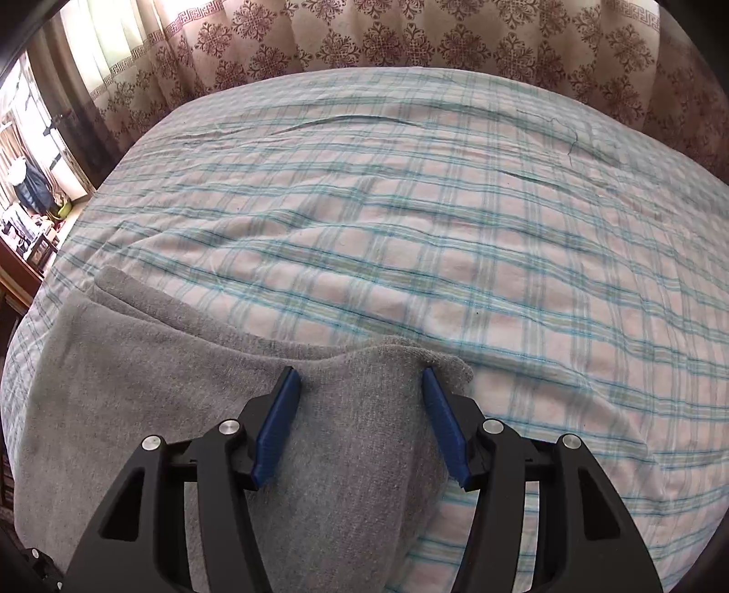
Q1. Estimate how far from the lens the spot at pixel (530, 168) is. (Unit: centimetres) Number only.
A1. 19.7

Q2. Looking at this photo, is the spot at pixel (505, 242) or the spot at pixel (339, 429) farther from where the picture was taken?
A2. spot at pixel (505, 242)

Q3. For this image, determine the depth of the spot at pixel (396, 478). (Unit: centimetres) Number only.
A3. 8.4

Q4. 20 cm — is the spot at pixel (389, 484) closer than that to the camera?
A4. Yes

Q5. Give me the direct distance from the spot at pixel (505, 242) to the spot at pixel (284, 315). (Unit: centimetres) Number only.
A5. 14.4

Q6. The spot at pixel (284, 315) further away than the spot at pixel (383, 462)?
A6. Yes

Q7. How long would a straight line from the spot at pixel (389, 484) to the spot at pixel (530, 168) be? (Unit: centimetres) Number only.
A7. 25.8

